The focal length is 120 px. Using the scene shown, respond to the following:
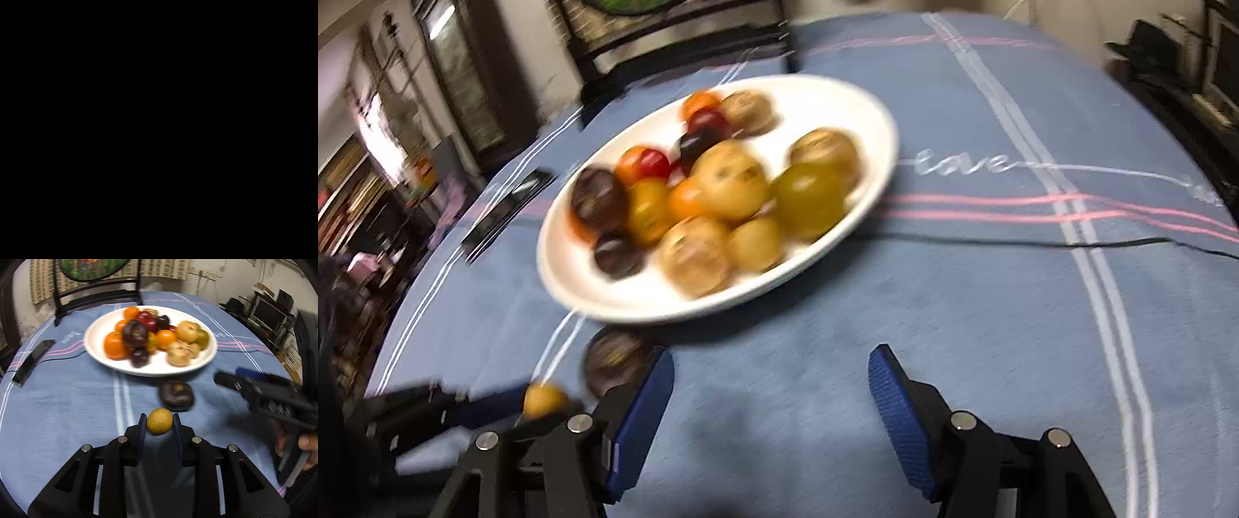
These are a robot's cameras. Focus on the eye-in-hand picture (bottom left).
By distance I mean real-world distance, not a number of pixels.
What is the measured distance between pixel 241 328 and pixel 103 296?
55.7 centimetres

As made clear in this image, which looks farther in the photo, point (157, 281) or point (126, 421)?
point (157, 281)

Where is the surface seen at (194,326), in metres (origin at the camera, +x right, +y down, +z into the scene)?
(0.058, -0.095, 0.176)

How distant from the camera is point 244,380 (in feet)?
0.326

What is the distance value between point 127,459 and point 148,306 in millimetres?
343

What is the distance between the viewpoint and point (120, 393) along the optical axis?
0.156 metres

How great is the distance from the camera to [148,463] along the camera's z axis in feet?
0.356

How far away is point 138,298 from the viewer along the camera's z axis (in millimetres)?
380

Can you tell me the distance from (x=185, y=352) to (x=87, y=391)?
14.9 centimetres

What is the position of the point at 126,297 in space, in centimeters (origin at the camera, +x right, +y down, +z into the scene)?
(-13.1, -35.6, 39.0)

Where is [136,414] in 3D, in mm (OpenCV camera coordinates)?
(-26, 34, 141)

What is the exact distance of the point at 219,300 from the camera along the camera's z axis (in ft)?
3.349

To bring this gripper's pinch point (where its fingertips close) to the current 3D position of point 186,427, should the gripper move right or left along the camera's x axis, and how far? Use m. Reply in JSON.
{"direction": "right", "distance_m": 0.023}

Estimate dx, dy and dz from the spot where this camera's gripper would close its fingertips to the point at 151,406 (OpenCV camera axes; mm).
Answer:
(-9, -8, 19)

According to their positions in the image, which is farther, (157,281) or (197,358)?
(157,281)

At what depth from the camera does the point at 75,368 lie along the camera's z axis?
6.74 inches

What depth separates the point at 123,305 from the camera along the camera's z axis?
1.266ft

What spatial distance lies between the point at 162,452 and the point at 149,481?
37 millimetres

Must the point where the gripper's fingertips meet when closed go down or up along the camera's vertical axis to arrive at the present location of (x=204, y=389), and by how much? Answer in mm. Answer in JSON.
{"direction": "up", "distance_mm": 29}

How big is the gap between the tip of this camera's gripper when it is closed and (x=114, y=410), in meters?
0.055

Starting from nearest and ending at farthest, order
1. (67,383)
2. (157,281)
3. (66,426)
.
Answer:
(66,426)
(67,383)
(157,281)

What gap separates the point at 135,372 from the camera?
139 millimetres

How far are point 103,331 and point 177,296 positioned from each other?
0.480 meters

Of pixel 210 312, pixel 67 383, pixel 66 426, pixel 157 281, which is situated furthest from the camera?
pixel 157 281

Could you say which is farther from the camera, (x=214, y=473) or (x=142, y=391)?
(x=142, y=391)

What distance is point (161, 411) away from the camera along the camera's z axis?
0.379ft

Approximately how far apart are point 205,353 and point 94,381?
19.1 centimetres
